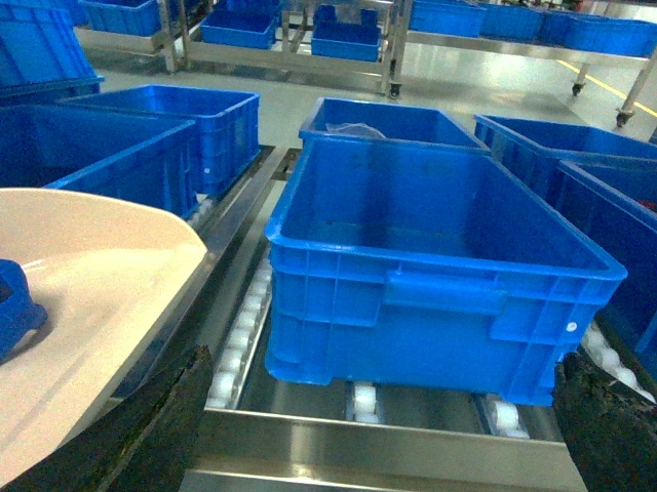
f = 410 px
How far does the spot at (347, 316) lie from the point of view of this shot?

38.0 centimeters.

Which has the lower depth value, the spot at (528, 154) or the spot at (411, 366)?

The spot at (411, 366).

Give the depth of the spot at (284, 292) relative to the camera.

37.3 centimeters.

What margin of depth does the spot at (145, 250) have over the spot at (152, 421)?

22.8 centimeters.

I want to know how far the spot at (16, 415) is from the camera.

19.9 centimeters.

